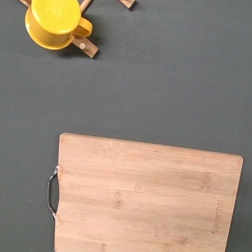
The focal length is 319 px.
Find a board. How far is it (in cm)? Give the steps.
Pixel: (145, 203)
Edges: (59, 193), (232, 215)
Apparent size = sqrt((232 - 59)^2 + (215 - 193)^2) = 174 px
Actual size: about 32.3 cm
Distance = focal length * actual size / apparent size = 319 * 32.3 / 174 = 59.2 cm
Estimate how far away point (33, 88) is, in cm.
56.4
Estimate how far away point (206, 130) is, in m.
0.565
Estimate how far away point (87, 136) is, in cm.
57.2
